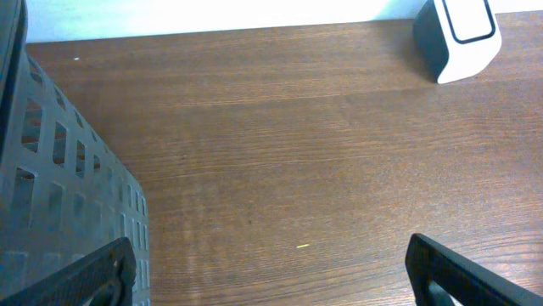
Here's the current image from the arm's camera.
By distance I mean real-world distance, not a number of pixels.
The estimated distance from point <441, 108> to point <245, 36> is 340 millimetres.
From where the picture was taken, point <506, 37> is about 491 millimetres away.
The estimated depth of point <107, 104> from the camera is 411 millimetres.
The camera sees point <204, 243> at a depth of 342 millimetres.
